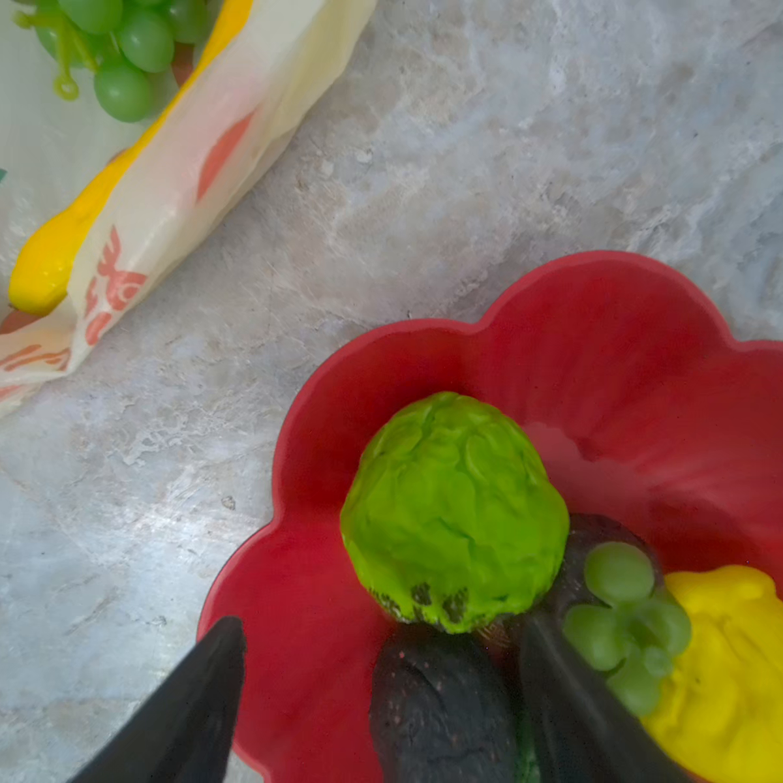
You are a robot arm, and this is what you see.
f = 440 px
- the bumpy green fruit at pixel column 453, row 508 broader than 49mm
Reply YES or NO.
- YES
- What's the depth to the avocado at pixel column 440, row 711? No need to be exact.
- 155mm
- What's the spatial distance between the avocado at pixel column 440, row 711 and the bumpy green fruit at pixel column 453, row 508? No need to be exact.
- 81mm
